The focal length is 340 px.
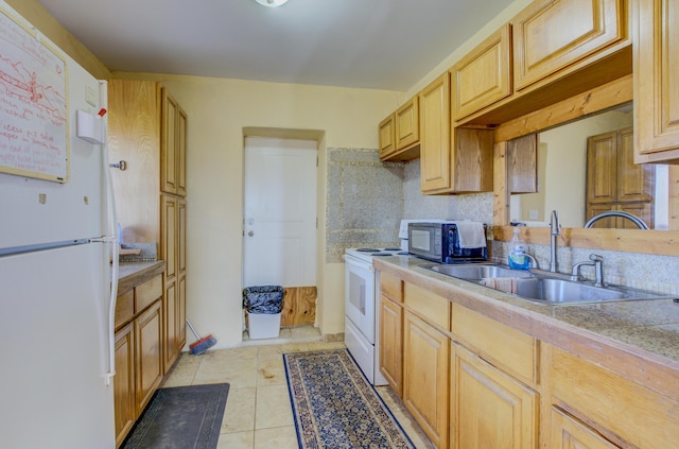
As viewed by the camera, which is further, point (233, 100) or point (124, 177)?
point (233, 100)

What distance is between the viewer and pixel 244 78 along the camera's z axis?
3.03 m

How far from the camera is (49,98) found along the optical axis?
94 cm

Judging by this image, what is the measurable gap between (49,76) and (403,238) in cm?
252

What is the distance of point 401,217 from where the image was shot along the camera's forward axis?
10.9 ft

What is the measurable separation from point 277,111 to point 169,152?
107 centimetres

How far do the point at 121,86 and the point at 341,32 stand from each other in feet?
4.98

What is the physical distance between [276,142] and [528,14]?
8.27ft

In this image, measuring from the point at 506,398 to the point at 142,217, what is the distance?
2.32 meters

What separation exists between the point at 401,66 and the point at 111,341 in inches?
105

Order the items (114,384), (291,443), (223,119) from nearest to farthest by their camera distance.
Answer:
(114,384)
(291,443)
(223,119)

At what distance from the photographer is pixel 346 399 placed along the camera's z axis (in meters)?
2.19

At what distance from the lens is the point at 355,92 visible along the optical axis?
10.7ft

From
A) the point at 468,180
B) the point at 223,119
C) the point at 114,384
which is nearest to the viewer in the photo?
the point at 114,384

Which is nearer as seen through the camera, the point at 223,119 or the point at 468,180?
the point at 468,180

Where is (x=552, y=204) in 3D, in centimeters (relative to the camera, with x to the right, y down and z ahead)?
(111, -11, 176)

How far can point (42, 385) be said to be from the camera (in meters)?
0.88

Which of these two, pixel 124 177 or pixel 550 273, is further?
pixel 124 177

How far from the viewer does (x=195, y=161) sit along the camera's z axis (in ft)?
9.83

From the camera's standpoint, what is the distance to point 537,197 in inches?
73.5

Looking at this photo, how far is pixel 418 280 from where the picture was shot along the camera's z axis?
5.65 ft

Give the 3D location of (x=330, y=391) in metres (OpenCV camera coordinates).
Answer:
(-0.06, 1.13, 2.29)

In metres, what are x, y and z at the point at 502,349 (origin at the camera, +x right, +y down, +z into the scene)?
(0.56, 0.43, 1.17)
